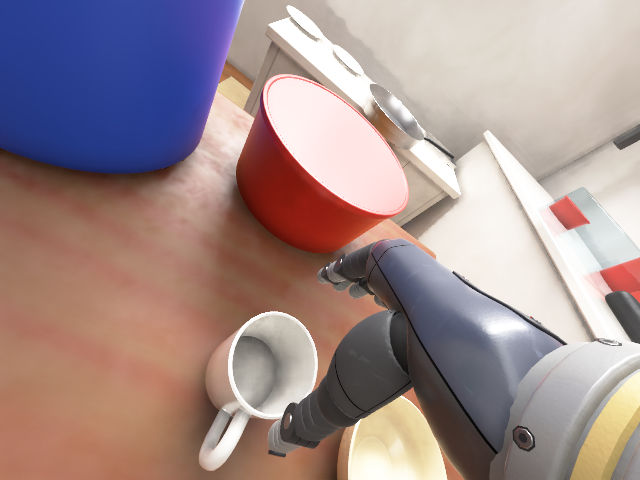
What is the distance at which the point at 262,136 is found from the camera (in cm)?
30.6

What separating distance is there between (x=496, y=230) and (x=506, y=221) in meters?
0.057

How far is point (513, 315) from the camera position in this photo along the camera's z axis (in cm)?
7.3

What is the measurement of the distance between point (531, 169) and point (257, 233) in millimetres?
2604

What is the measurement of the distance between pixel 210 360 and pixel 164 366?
0.126 ft

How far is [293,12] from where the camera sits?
1.382m

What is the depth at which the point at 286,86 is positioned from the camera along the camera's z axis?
35.3 centimetres

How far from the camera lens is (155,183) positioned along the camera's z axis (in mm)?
309

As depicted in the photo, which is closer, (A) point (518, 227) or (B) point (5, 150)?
(B) point (5, 150)

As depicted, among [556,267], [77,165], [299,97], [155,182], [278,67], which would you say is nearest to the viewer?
[77,165]

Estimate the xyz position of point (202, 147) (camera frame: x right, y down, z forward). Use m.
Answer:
(-0.178, -0.140, 0.380)

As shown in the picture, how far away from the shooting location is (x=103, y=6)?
0.165 meters

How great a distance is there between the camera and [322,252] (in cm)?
40.8

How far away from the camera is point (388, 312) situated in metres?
0.099

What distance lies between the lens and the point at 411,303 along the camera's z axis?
91 millimetres

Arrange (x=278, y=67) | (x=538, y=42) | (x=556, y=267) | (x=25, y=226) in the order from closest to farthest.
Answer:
(x=25, y=226), (x=556, y=267), (x=278, y=67), (x=538, y=42)

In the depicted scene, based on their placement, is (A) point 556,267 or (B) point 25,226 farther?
(A) point 556,267

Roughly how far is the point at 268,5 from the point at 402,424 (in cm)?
233.7

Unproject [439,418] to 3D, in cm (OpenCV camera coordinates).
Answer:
(3.3, 4.9, 6.8)

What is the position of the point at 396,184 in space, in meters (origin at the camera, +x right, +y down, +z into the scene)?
(0.122, -0.089, 0.401)

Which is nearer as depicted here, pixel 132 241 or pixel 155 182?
pixel 132 241

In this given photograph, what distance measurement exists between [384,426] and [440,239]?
137.5 centimetres

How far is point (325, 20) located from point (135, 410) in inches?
87.14
